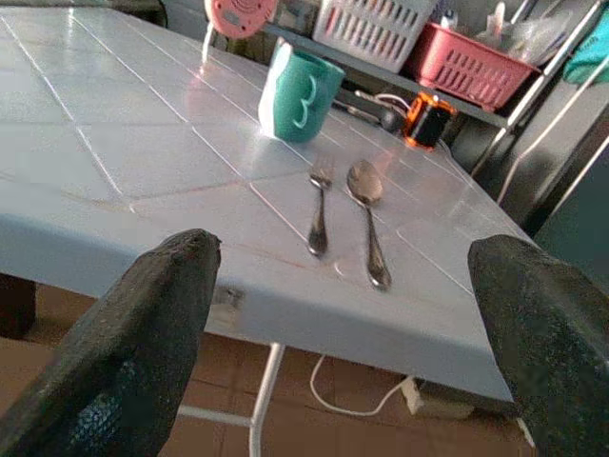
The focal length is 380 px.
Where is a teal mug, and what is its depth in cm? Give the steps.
Location: (302, 95)
Edge pixels: (265, 84), (329, 109)
Span in pixels = sqrt((329 - 265)**2 + (109 - 84)**2) = 69 px
Physical span ~ 7.7 cm
Distance = focal length * physical span / span in pixels = 380 * 7.7 / 69 = 42.4 cm
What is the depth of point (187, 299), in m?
0.081
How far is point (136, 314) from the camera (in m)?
0.063
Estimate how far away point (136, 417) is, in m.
0.061
